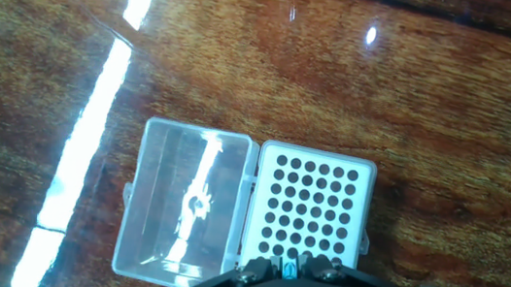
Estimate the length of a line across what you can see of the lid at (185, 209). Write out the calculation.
True size ≈ 13.4 cm
Edges: (170, 286), (202, 127)
Apparent size = √((202 - 170)² + (286 - 127)²) = 162 px
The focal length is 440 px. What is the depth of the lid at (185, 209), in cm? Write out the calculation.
Depth = focal length · true size / apparent size = 440 · 13.4 / 162 = 36.4 cm
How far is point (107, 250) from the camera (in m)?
0.368
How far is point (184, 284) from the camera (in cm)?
36.2
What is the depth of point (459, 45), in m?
0.380
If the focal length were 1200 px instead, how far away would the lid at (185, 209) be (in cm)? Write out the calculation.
Depth = focal length · true size / apparent size = 1200 · 13.4 / 162 = 99.3 cm
